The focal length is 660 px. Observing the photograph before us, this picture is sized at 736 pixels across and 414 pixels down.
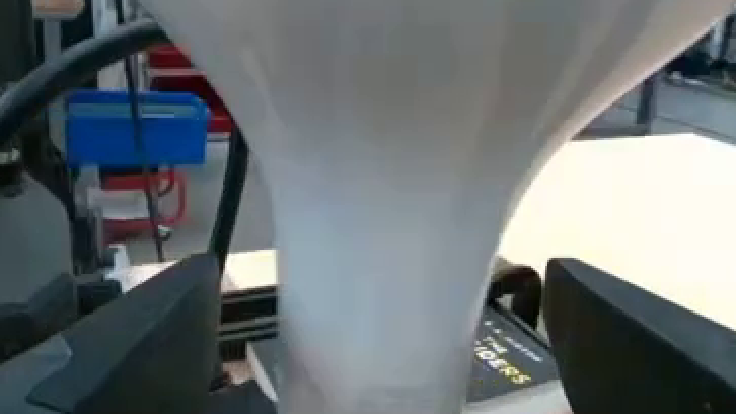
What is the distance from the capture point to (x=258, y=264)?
662 mm

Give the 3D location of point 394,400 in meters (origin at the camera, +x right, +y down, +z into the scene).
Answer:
(0.005, 0.035, 0.122)

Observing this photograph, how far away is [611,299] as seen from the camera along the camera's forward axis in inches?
3.54

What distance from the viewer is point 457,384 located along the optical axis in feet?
0.416

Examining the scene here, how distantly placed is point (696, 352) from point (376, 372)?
5.7cm

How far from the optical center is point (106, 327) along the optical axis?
0.075 metres

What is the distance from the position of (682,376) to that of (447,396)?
57 mm

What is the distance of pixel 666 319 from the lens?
8.3 centimetres

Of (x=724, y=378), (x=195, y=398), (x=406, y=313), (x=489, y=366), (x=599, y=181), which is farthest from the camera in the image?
(x=599, y=181)

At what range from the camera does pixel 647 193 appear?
930 millimetres

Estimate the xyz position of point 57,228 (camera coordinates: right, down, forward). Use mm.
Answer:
(-95, 7, 195)

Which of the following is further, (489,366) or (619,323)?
(489,366)

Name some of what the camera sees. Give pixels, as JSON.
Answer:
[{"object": "lightbulb", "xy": [432, 59]}]

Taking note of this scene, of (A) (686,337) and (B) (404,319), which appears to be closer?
(A) (686,337)

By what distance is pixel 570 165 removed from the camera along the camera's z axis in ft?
3.401

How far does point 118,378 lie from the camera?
6.5 centimetres

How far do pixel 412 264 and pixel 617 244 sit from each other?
701 mm

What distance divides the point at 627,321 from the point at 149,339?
5.8cm
